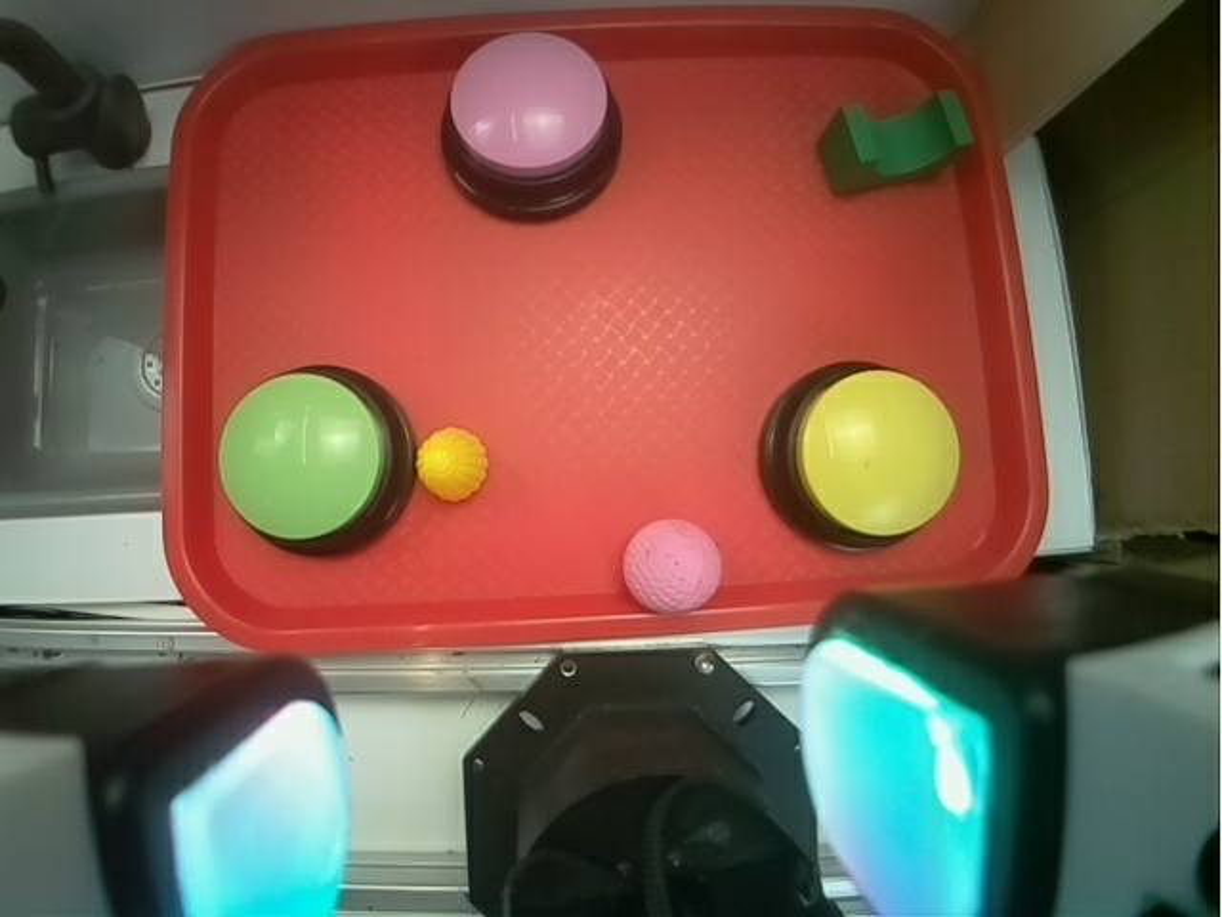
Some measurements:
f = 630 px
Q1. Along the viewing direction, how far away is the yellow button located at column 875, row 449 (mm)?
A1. About 265 mm

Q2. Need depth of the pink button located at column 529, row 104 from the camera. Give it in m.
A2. About 0.281 m

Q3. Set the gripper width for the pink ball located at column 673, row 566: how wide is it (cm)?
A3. About 4.2 cm

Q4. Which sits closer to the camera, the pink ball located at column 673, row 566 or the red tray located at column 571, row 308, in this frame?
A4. The pink ball

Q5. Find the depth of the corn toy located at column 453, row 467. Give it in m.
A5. About 0.266 m

